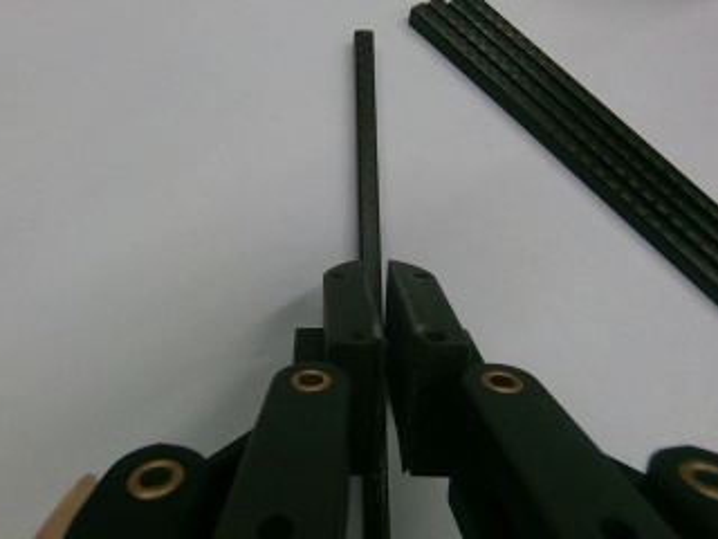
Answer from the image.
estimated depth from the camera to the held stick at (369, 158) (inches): 5
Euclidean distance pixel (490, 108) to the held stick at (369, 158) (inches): 2
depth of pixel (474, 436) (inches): 3
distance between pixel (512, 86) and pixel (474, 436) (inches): 5
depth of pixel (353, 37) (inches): 6
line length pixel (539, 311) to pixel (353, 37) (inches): 4
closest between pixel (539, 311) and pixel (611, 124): pixel (539, 311)
